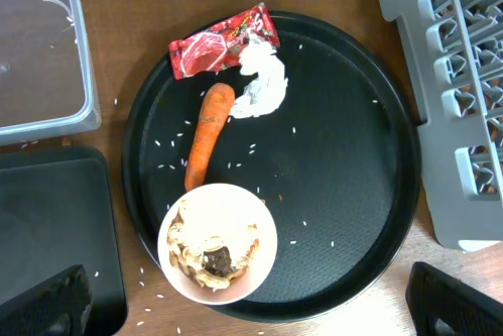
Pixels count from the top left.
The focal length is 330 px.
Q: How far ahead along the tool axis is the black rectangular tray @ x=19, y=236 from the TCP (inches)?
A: 7.7
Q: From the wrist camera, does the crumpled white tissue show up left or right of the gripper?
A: right
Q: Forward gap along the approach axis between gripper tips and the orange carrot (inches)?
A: 10.5
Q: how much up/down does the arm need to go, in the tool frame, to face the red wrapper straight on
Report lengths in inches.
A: up: 1.3
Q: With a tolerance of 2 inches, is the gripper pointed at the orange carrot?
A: nope
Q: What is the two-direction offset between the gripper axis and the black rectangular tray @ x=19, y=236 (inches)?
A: left: 9.4; down: 5.5
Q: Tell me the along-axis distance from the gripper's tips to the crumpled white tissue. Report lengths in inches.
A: 12.6
